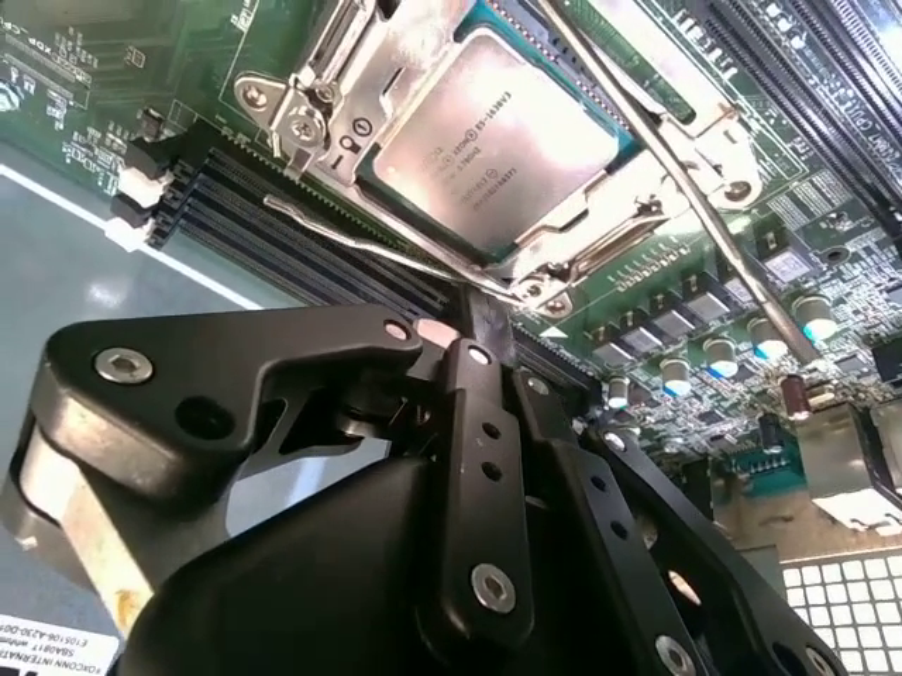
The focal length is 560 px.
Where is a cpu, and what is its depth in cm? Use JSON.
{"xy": [486, 140], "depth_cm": 11.4}
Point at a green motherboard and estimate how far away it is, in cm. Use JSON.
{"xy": [85, 71], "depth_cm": 12.8}
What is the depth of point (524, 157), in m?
0.116
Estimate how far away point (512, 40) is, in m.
0.100
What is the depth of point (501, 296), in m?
0.155
